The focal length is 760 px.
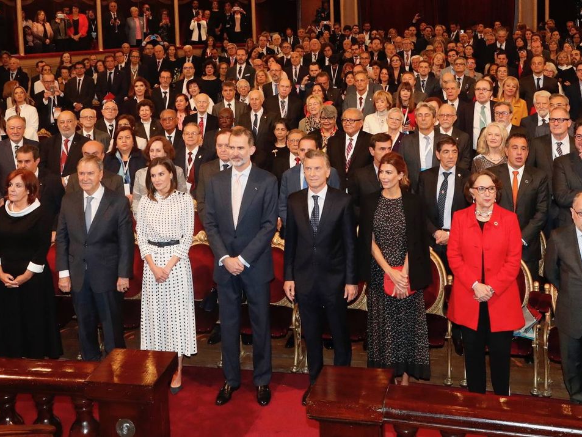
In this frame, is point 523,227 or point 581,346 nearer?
point 581,346

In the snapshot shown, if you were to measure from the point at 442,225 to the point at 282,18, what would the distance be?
15.2 metres

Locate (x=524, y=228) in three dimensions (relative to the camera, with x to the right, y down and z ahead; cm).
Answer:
(161, 7, 527)

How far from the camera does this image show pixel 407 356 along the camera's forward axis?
439cm

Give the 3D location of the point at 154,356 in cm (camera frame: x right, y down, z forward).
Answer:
(-42, 43, 239)

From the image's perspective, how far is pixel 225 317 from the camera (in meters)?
4.64

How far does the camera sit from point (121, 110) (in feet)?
34.3

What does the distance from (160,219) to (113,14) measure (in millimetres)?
13178

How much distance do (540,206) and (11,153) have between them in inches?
174

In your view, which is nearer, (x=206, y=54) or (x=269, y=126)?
(x=269, y=126)

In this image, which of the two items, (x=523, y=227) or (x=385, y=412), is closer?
(x=385, y=412)

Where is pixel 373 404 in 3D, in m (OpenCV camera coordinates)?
(0.22, 0.49, 2.02)

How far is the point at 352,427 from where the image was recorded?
202 cm

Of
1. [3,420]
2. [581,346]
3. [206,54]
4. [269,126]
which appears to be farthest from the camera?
[206,54]

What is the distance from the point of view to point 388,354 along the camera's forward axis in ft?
14.4

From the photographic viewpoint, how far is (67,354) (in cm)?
561

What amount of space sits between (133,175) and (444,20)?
1510 cm

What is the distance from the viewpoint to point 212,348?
5568 mm

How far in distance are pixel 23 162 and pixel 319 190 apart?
2412 mm

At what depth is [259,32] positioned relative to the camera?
740 inches

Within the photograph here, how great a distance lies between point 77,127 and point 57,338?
5.88 m

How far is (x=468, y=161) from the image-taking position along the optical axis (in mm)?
6225

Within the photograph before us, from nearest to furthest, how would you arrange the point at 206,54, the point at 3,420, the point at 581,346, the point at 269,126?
1. the point at 3,420
2. the point at 581,346
3. the point at 269,126
4. the point at 206,54
